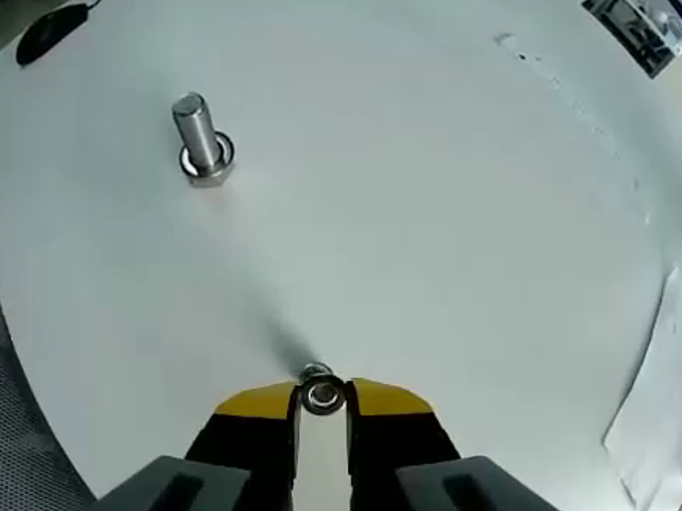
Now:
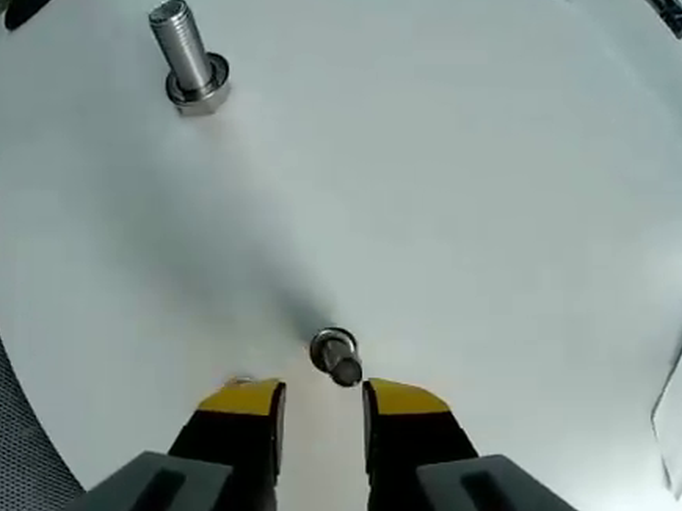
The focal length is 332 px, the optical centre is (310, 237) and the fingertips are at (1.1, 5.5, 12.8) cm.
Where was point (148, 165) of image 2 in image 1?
[162, 226]
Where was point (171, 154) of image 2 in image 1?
[181, 218]
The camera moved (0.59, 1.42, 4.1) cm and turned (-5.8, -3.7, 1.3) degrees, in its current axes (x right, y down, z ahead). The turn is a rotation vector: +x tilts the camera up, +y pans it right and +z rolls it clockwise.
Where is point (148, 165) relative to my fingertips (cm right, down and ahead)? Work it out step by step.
In image 1: (162, 226)
Lens distortion: too large to triangulate
Estimated depth ~ 16.3 cm
Right of the camera ~ -8.9 cm
Down from the camera ~ -4.0 cm
From the fingertips = (right, down, depth) - fingertips = (-8.9, -4.0, 16.3) - (1.1, 5.5, 12.8) = (-10.0, -9.5, 3.5) cm
Between the fingers? no
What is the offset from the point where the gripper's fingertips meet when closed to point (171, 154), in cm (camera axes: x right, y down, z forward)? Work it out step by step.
In image 1: (181, 218)
Lens distortion: too large to triangulate
Estimated depth ~ 16.5 cm
Right of the camera ~ -7.5 cm
Down from the camera ~ -4.5 cm
From the fingertips = (right, down, depth) - fingertips = (-7.5, -4.5, 16.5) - (1.1, 5.5, 12.8) = (-8.6, -10.0, 3.7) cm
Between the fingers? no
